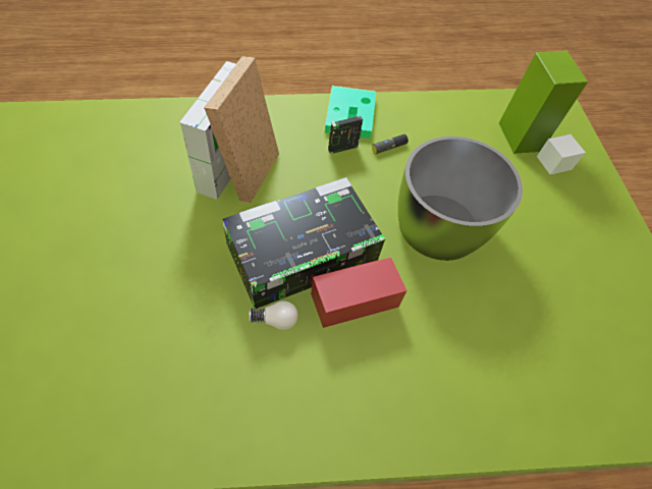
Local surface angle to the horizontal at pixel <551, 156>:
90°
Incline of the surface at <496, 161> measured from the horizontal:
88°
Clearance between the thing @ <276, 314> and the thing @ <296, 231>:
0.4 centimeters
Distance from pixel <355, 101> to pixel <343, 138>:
8.7 centimeters
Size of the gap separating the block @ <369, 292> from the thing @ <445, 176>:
4.4 centimeters
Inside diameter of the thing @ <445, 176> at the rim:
11.6 centimeters
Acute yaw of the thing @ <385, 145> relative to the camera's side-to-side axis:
26°
